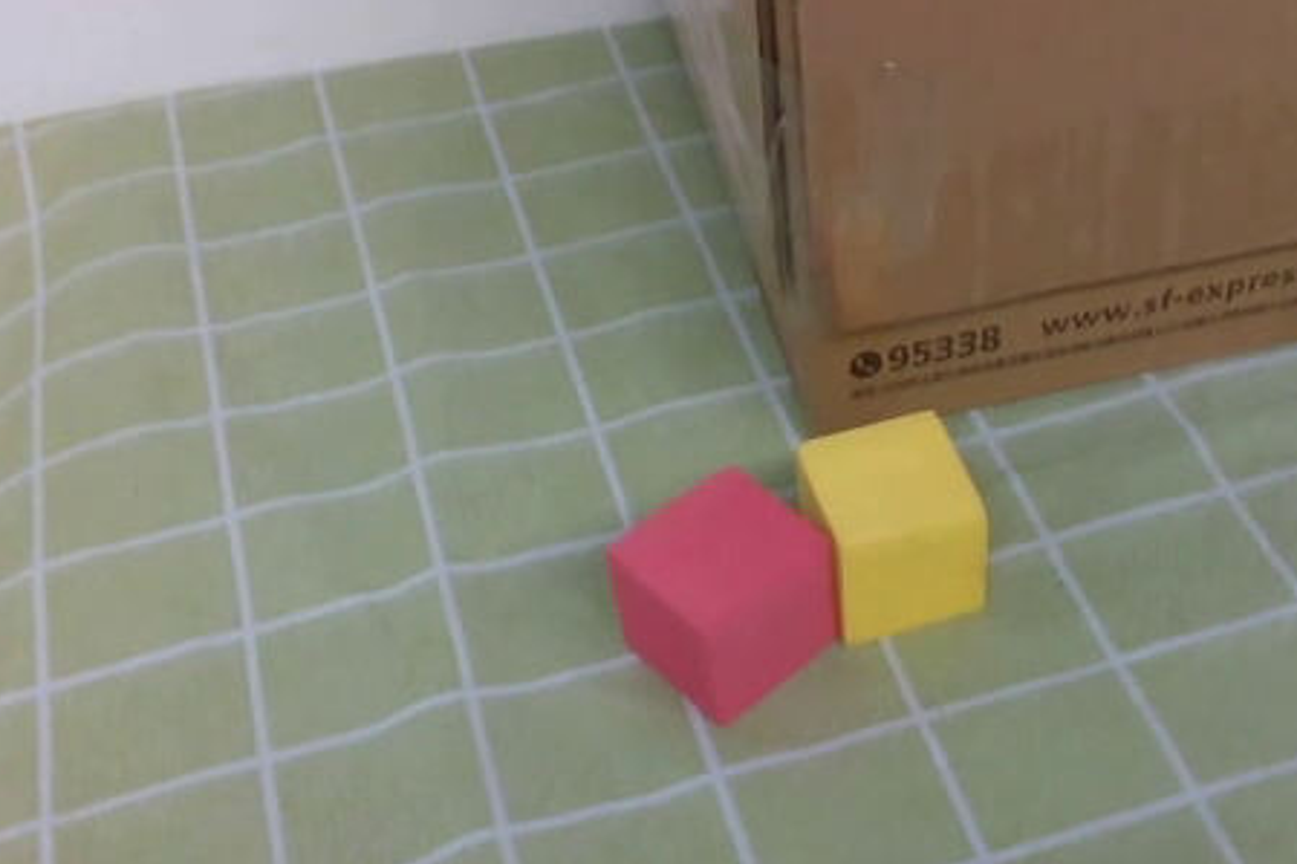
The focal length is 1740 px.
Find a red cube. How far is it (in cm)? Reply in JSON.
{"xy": [723, 579], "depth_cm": 38.7}
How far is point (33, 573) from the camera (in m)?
0.452
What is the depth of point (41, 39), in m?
0.576
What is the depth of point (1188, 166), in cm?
41.8
